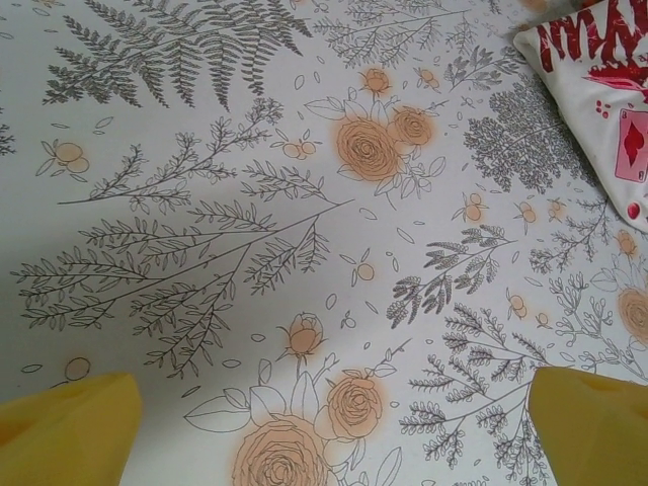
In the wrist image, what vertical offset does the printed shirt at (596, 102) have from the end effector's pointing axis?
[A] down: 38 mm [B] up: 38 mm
B
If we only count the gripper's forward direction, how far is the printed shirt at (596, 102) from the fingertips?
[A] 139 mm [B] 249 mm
B
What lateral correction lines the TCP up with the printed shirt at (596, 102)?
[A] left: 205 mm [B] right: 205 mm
B
